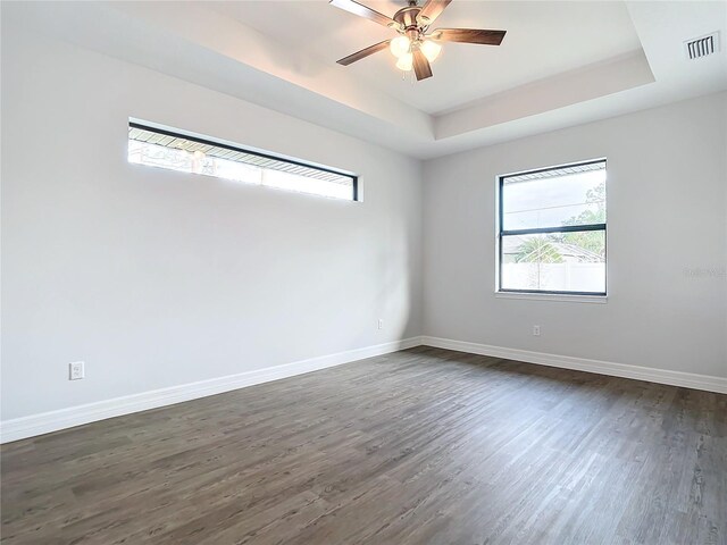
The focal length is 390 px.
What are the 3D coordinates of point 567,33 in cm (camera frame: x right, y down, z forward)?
(163, -191, 310)

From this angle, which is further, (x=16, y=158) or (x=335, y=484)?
(x=16, y=158)

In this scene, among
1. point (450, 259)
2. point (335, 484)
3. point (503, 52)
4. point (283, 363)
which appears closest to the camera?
point (335, 484)

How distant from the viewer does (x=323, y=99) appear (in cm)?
367

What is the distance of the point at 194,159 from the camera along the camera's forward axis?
3.46 meters

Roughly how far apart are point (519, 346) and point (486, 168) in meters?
2.32

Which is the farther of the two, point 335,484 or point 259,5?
point 259,5

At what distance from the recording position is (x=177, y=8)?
105 inches

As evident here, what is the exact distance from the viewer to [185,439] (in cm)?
254

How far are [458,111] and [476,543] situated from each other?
4352 millimetres

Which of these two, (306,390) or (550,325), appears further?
(550,325)

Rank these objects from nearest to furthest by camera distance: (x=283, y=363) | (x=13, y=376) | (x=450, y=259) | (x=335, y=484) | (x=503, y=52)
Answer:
(x=335, y=484) → (x=13, y=376) → (x=503, y=52) → (x=283, y=363) → (x=450, y=259)

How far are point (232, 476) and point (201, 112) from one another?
2.91m

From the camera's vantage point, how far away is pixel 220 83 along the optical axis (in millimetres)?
3346

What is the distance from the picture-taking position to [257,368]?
3.82m

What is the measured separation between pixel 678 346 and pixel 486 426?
2397 millimetres

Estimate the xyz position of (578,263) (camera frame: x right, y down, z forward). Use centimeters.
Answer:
(245, -10, 443)

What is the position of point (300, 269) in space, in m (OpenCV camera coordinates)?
(-0.68, -0.03, 4.20)

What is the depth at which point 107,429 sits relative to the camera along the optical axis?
2.69 meters

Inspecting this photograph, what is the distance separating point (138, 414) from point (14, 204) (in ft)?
5.52

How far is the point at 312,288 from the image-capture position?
4.32 m

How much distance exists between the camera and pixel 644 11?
8.18 feet

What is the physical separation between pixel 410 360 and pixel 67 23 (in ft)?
14.2
